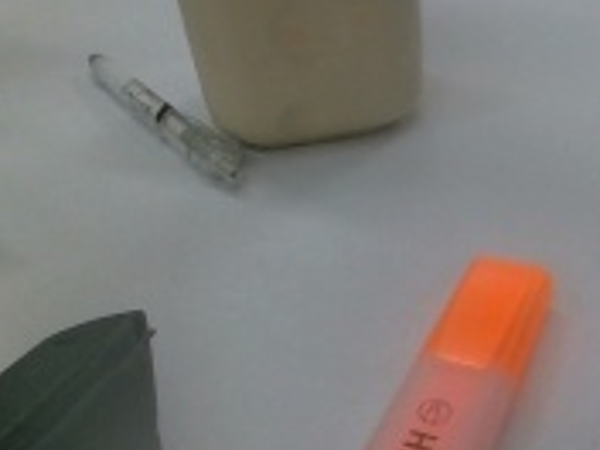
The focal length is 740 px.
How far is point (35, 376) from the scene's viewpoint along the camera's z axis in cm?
8.0

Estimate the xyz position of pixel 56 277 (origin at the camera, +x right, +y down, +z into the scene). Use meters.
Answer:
(-0.073, 0.017, 0.240)

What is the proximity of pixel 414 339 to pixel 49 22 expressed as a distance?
332 mm

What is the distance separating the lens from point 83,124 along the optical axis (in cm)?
32.8

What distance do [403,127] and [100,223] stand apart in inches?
4.52

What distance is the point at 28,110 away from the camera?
13.72 inches

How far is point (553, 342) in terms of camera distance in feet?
0.59

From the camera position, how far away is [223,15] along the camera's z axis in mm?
252

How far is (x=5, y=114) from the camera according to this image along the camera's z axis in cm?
34.8

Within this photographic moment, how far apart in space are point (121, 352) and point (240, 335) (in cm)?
11.8

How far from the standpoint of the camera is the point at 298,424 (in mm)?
174

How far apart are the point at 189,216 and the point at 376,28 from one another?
8.9 cm

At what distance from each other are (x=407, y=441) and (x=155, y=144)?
0.19m

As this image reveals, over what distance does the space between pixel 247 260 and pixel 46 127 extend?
5.58 inches

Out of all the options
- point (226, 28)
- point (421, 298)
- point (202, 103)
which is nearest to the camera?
point (421, 298)

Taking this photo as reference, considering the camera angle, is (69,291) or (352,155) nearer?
(69,291)

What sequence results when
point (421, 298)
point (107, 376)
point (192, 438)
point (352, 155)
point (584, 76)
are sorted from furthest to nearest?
point (584, 76) → point (352, 155) → point (421, 298) → point (192, 438) → point (107, 376)

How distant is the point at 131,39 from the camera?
404mm

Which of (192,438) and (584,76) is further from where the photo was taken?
(584,76)

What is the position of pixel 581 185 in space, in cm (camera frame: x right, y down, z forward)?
(9.3, -1.3, 23.6)

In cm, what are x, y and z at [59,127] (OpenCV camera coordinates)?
(-9.7, -3.9, 32.9)

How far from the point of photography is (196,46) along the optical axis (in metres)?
0.27

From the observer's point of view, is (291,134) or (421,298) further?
(291,134)
